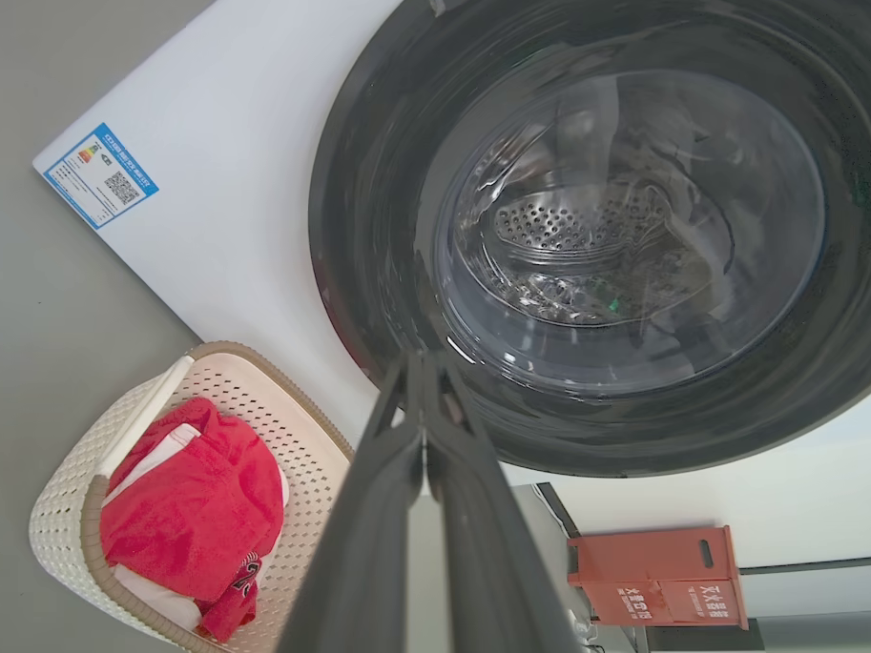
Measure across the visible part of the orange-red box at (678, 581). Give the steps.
Real size ≈ 36.6 cm
Edge pixels: (582, 588), (738, 577)
Size in the image = sqrt((738 - 582)^2 + (588 - 577)^2) = 156 px
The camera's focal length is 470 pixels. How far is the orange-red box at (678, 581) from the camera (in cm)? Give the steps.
Depth = focal length * real size / size in the image = 470 * 36.6 / 156 = 110.3 cm
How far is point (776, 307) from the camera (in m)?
0.37
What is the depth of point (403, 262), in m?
0.40
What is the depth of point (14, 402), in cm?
38.8
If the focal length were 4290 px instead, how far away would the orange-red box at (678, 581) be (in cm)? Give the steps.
Depth = focal length * real size / size in the image = 4290 * 36.6 / 156 = 1006.5 cm
